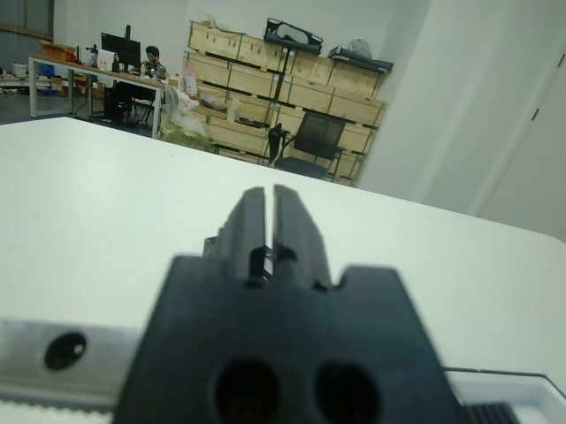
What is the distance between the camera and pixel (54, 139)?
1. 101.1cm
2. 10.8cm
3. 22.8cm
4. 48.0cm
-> 4. 48.0cm
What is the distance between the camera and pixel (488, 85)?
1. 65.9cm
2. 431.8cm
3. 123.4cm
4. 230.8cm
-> 4. 230.8cm
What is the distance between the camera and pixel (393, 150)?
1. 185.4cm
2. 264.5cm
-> 2. 264.5cm
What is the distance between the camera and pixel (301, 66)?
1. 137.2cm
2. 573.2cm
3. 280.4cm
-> 3. 280.4cm
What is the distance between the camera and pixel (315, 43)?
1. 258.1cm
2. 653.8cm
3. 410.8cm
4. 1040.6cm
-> 1. 258.1cm
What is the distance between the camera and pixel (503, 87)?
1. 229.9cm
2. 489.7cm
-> 1. 229.9cm
